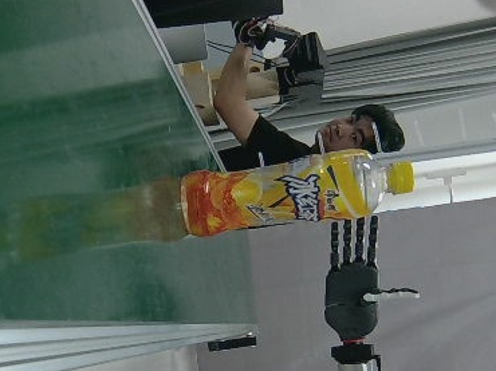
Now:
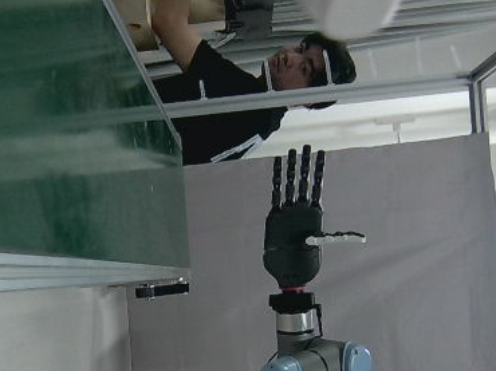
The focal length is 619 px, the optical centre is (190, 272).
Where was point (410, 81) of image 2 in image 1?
[456, 146]
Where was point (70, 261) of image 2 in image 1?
[190, 326]
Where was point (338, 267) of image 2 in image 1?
[395, 320]
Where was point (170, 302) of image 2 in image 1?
[237, 353]
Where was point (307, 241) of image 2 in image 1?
[365, 298]
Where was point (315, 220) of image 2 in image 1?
[372, 278]
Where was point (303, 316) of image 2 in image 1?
[364, 366]
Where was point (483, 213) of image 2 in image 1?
out of view
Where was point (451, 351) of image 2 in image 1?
out of view
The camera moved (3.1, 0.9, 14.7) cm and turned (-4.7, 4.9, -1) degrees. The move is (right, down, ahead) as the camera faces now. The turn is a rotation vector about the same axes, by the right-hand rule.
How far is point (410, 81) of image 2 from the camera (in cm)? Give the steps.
Same point in image 1: (456, 146)
Lens distortion: small
Without the rotation = (456, 146) rotated by (4.7, -4.9, 1) degrees = (402, 101)
Shift in y = 101 - 81 = 20 px
Pixels from centre = 101 - 272 = -171 px
Depth = (focal length * move down - pixels from centre * move ahead) / shift = (619 * 0.9 - (-171) * 14.7) / 20 = (557.1 - (-2513.7)) / 20 = 3070.8 / 20 = 153.5 cm
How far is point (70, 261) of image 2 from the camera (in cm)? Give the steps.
Same point in image 1: (190, 326)
Lens distortion: small
Without the rotation = (190, 326) rotated by (4.7, -4.9, 1) degrees = (137, 275)
Shift in x = 137 - 70 = 67 px
Pixels from centre = 137 - 190 = -53 px
Depth = (focal length * move right - pixels from centre * move ahead) / shift = (619 * 3.1 - (-53) * 14.7) / 67 = (1918.9 - (-779.1)) / 67 = 2698 / 67 = 40.3 cm
